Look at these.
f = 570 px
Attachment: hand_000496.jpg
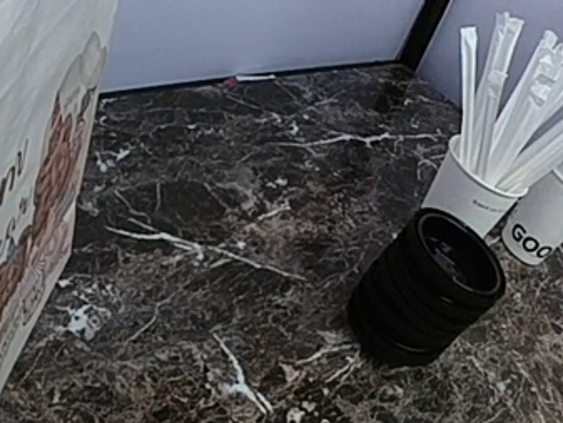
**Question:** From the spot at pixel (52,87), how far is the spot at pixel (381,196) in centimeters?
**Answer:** 45.1

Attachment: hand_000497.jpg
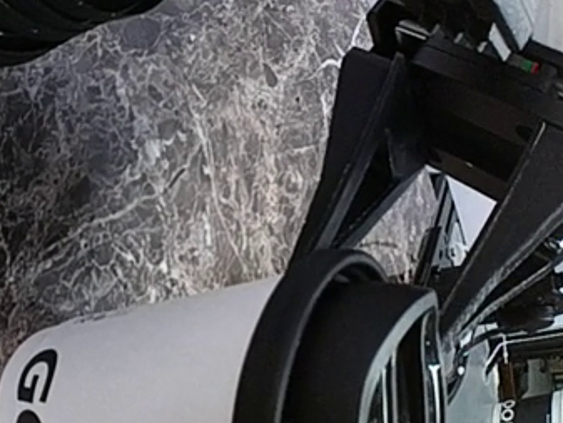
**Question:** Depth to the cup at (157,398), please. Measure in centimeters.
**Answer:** 10.8

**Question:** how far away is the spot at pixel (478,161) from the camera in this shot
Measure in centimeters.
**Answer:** 20.6

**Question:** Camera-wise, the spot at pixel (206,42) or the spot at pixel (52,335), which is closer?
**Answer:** spot at pixel (52,335)

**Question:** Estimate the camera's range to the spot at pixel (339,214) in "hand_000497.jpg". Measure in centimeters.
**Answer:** 17.9

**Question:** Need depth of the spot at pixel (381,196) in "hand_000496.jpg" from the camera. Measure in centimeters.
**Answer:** 61.5

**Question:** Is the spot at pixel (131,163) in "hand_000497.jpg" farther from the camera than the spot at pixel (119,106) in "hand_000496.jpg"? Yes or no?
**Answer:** No

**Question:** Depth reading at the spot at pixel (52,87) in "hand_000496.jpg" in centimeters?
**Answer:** 21.1

